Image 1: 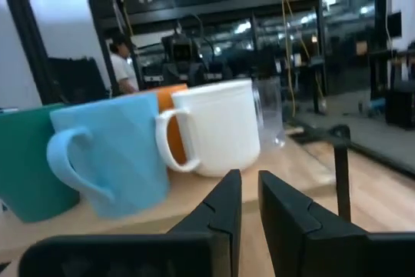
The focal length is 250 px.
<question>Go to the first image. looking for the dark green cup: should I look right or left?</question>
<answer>left</answer>
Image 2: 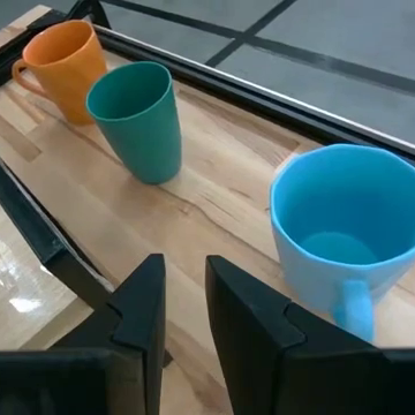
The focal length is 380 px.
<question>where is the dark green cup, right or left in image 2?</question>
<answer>left</answer>
